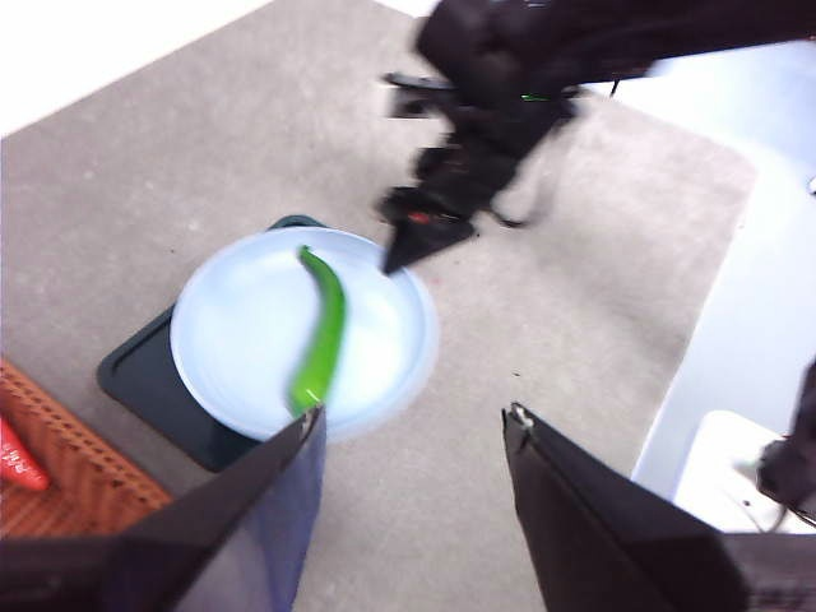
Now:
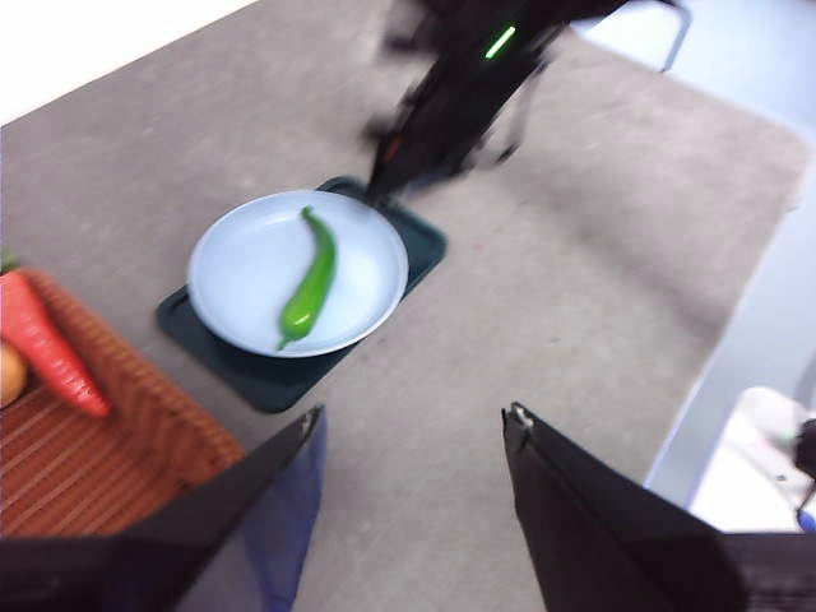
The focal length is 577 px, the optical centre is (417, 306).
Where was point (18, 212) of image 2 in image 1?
out of view
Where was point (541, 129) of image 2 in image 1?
hidden
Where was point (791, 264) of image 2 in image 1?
[744, 284]
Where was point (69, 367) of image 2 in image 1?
[3, 438]
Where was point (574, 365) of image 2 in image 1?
[538, 399]
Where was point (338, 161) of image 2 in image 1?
[289, 200]
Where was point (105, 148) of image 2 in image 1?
[42, 195]
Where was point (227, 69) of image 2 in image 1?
[171, 107]
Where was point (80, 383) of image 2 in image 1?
[15, 454]
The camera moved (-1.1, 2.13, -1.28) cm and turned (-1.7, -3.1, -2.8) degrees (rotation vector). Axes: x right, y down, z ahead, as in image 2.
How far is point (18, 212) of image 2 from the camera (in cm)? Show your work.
In image 1: out of view, so can't triangulate
Depth by eye: about 60.1 cm
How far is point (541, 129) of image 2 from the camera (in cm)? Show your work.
In image 1: hidden, so can't triangulate
Depth by eye: about 74.5 cm
